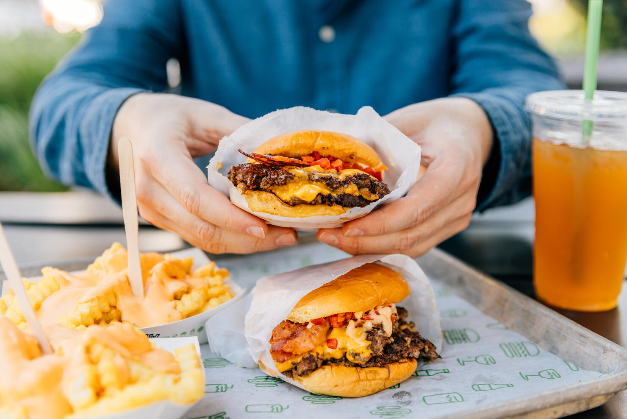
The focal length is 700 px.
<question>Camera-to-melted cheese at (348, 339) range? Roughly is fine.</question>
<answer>467 millimetres</answer>
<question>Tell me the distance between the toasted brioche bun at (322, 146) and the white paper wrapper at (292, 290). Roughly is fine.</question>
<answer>100 millimetres</answer>
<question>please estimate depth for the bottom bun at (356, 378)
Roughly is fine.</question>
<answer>449 millimetres</answer>
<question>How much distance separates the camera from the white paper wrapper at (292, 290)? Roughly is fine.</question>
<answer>474 millimetres</answer>
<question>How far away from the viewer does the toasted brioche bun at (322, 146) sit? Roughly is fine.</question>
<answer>471 millimetres</answer>
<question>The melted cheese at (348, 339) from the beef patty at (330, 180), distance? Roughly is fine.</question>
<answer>107 millimetres</answer>
